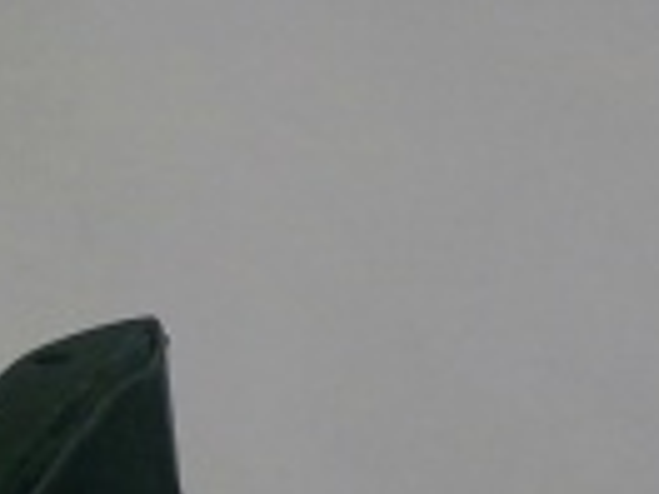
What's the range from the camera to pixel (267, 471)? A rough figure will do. 18 cm.
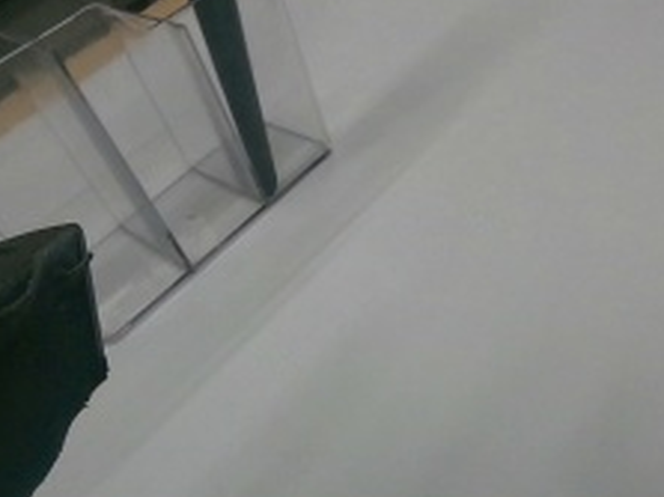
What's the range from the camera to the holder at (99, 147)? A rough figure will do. 21 cm.
